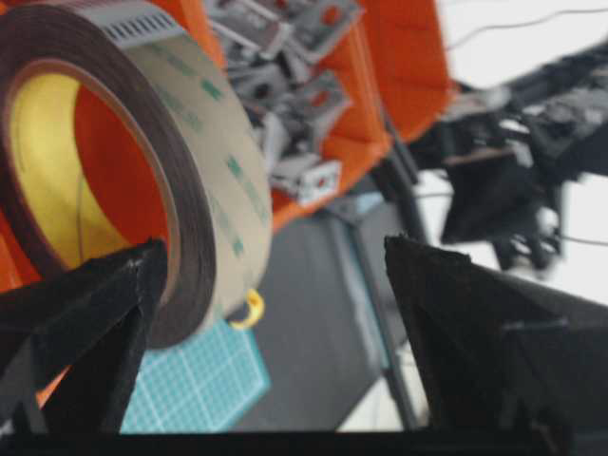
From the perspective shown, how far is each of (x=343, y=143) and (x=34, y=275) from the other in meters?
0.163

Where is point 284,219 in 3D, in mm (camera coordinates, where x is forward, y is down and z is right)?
(315, -2, -4)

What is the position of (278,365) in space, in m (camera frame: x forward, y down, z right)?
(0.674, 0.158, -0.015)

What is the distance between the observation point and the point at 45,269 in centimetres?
23.1

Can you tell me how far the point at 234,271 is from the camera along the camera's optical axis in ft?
0.580

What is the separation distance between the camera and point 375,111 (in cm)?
31.3

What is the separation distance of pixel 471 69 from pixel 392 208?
1.108ft

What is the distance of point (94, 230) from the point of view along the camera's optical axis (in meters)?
0.234

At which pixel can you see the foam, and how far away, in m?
(123,161), 0.241 m

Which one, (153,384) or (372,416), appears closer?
(153,384)

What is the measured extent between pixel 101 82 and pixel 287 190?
0.499 feet

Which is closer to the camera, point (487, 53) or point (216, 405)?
point (216, 405)

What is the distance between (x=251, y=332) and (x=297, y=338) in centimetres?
7.6

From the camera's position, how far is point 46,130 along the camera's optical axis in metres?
0.217

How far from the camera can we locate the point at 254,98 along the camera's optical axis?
0.294m

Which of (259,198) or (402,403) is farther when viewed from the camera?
(402,403)

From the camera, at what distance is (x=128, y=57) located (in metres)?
0.157

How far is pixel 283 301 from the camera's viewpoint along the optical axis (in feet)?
2.243
